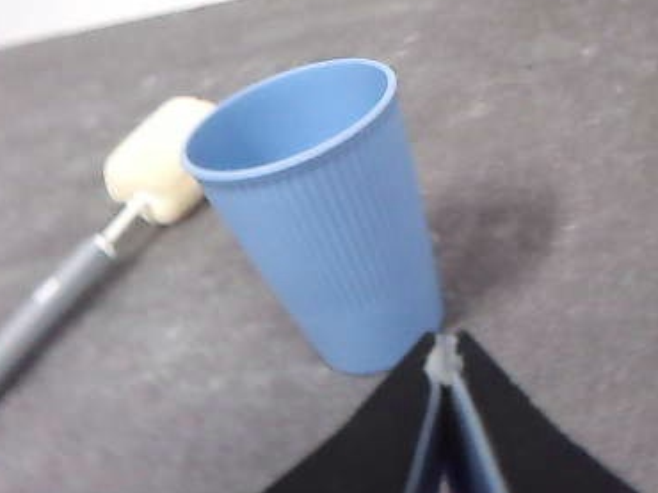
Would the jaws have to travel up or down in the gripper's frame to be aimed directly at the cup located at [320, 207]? down
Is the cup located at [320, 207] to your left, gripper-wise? yes
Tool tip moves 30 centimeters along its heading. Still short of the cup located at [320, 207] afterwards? no
